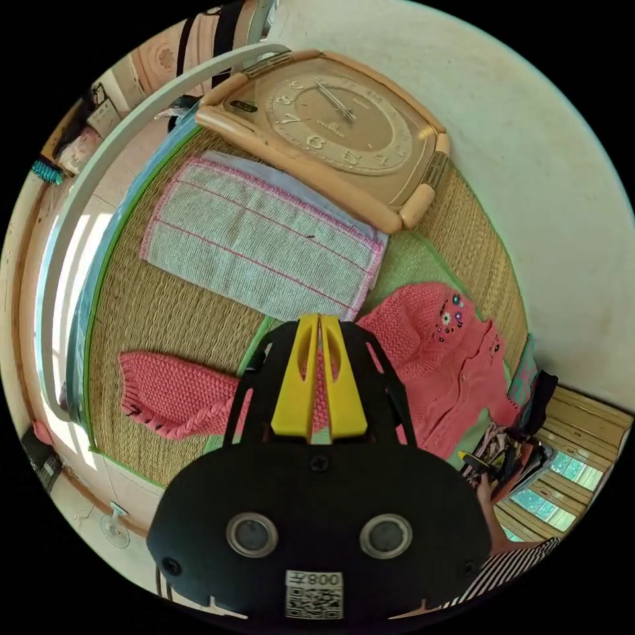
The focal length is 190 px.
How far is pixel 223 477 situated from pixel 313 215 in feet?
0.647

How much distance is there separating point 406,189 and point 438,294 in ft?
0.449

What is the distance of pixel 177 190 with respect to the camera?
0.385 ft

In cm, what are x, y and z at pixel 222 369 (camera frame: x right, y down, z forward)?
(-10.1, 4.8, 17.7)

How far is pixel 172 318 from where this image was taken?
152 millimetres

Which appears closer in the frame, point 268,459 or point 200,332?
point 268,459

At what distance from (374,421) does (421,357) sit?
0.199 metres

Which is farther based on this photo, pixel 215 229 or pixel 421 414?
pixel 421 414

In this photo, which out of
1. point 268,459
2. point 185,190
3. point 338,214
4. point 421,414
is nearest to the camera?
point 268,459

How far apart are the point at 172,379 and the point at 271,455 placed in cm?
17.0

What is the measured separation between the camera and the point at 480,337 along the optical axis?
0.299 m

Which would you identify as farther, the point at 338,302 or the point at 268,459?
the point at 338,302

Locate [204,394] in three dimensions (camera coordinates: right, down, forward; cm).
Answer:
(-12.0, 7.4, 16.5)

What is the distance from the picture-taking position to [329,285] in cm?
18.1

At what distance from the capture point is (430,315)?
0.213 m

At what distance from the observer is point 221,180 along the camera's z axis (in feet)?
0.429

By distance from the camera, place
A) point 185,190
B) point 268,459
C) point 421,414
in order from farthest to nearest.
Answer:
1. point 421,414
2. point 185,190
3. point 268,459

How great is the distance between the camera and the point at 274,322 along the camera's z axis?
0.603 feet

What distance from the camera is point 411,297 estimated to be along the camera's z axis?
20.6cm

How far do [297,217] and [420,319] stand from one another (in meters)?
0.181

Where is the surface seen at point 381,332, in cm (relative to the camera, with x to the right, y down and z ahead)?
(6.8, 1.0, 19.8)

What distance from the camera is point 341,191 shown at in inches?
5.41

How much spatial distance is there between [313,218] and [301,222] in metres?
0.013
